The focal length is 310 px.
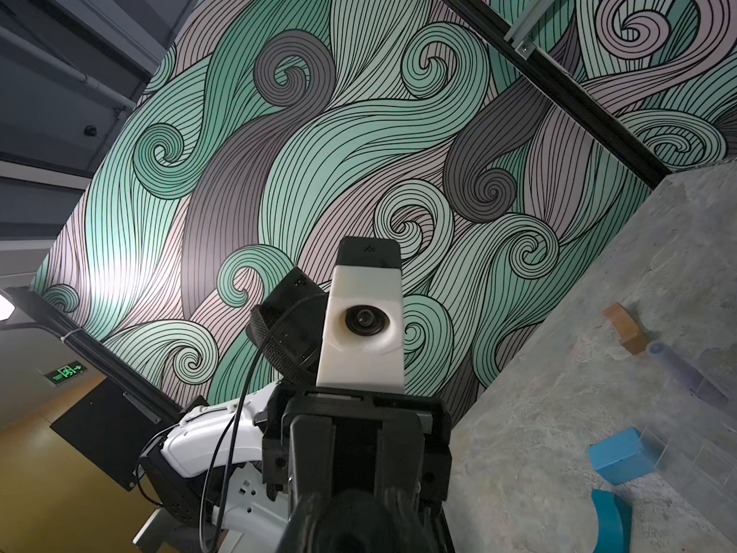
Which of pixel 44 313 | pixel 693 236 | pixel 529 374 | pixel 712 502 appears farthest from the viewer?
pixel 44 313

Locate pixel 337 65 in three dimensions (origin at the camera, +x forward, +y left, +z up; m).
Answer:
(0.623, 0.064, 0.401)

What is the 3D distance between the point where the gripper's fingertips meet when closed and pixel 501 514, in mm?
452

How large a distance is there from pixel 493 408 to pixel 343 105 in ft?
2.008

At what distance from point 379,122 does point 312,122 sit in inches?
5.44

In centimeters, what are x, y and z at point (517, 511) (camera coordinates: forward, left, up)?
(41.3, -18.9, -27.9)

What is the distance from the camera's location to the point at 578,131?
0.629 metres

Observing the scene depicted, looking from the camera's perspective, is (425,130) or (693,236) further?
(425,130)

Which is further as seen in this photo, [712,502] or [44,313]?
[44,313]

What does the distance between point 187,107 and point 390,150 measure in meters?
0.435

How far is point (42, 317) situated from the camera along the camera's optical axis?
2.026 ft

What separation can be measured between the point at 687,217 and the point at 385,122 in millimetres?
500

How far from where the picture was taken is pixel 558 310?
1.914ft

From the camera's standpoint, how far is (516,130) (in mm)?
642

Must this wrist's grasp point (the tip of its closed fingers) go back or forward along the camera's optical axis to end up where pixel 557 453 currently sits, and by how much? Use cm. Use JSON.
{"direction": "forward", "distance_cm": 32.2}

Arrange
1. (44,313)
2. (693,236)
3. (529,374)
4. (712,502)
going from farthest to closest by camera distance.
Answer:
1. (44,313)
2. (529,374)
3. (693,236)
4. (712,502)

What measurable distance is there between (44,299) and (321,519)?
91.8 cm

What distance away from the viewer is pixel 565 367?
1.600ft

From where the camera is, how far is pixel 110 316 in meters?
0.658

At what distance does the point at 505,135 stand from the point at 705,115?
302 mm

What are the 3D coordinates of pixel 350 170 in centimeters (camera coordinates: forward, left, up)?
(64.8, 4.0, 20.9)

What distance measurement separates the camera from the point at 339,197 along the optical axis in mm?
653

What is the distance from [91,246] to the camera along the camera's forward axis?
25.05 inches

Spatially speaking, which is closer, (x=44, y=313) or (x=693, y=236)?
(x=693, y=236)

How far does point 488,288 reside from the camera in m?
0.691

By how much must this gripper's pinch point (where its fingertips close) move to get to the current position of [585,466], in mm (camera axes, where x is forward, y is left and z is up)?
(286, -257, -157)

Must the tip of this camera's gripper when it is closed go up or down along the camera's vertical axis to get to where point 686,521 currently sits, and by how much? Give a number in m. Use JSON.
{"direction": "down", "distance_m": 0.150}
